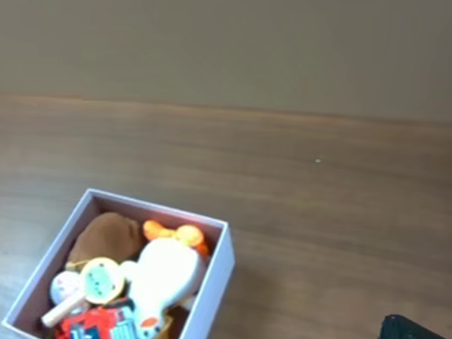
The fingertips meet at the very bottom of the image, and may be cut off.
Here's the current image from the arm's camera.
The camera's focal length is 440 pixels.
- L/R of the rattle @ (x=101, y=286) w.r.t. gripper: Left
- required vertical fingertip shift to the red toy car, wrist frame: 26.4 centimetres down
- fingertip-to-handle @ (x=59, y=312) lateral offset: 12.3 centimetres to the left
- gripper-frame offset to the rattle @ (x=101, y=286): 7.7 centimetres to the left, then 25.1 centimetres down, then 32.1 centimetres forward
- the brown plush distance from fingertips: 43.8 centimetres
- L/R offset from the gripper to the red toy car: 7.3 centimetres to the left
